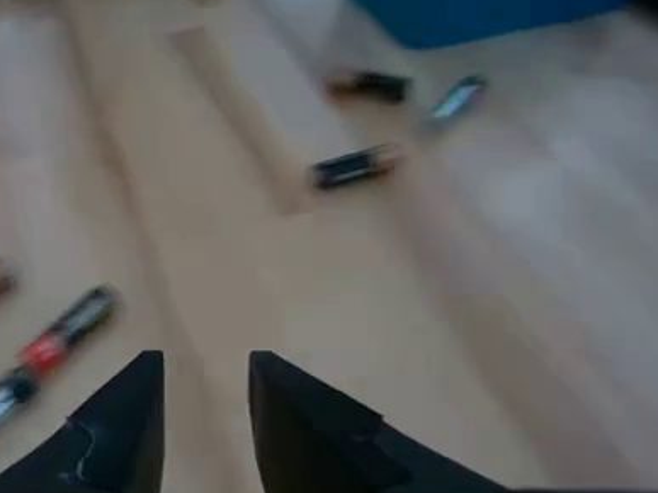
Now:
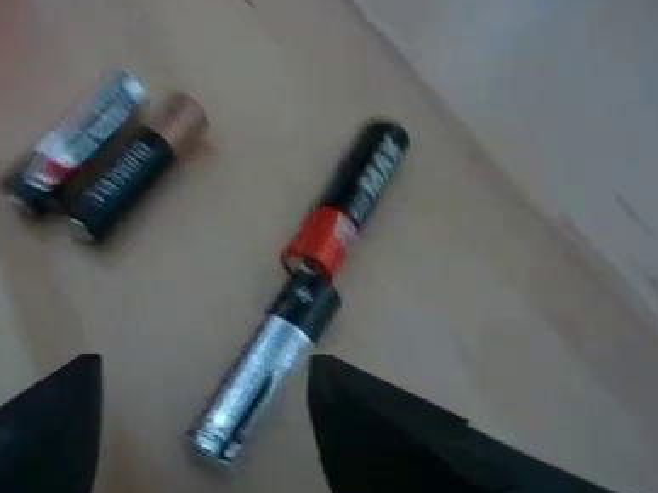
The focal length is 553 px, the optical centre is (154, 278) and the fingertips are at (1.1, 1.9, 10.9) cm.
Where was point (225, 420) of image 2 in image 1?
out of view
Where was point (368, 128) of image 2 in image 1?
[89, 291]
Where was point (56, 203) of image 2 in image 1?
out of view
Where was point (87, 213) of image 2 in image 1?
out of view
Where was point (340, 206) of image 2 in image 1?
[58, 333]
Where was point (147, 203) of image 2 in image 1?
out of view
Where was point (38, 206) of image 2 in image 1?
out of view
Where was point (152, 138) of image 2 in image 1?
out of view
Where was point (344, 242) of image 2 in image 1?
[49, 353]
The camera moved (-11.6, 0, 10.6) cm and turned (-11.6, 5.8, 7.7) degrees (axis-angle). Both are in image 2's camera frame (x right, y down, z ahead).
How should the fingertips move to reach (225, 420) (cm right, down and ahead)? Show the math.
Match in image 1: out of view, so can't triangulate
Depth by eye: about 12.0 cm
Right of the camera = (x - centre x) * depth / focal length = (225 - 154) * 12.0 / 553 = 1.5 cm
Down from the camera = (y - centre y) * depth / focal length = (420 - 278) * 12.0 / 553 = 3.1 cm
From the fingertips = (right, down, depth) - fingertips = (1.5, 3.1, 12.0) - (1.1, 1.9, 10.9) = (0.4, 1.2, 1.1) cm
Is that point where the fingertips would close? maybe
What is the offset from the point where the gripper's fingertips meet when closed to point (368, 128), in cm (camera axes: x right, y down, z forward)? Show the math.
Match in image 1: (89, 291)
Lens distortion: small
Corrected for the turn = (89, 291) rotated by (11.6, -5.8, -7.7) degrees = (25, 190)
Shift in x = 25 - 368 = -343 px
Pixels from centre = 25 - 154 = -129 px
Depth = (focal length * move right - pixels from centre * move ahead) / shift = (553 * (-11.6) - (-129) * 10.6) / (-343) = (-6414.8 - (-1367.4)) / (-343) = -5047.4 / (-343) = 14.7 cm
Right of the camera = (x - centre x) * depth / focal length = (368 - 154) * 14.7 / 553 = 5.7 cm
Down from the camera = (y - centre y) * depth / focal length = (128 - 278) * 14.7 / 553 = -4.0 cm
From the fingertips = (right, down, depth) - fingertips = (5.7, -4.0, 14.7) - (1.1, 1.9, 10.9) = (4.6, -5.9, 3.8) cm
Is that point where the fingertips would close? no
